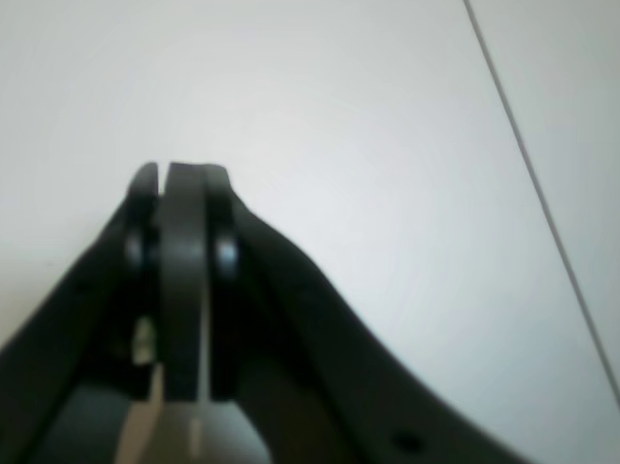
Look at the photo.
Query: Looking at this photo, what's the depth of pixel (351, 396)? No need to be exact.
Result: 7 cm
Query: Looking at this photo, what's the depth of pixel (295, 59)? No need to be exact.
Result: 21 cm
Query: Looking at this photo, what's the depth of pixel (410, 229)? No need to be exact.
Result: 21 cm
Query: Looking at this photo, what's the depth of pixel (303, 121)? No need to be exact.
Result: 21 cm
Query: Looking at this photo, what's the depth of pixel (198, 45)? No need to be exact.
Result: 21 cm
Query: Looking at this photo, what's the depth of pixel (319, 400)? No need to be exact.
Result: 7 cm
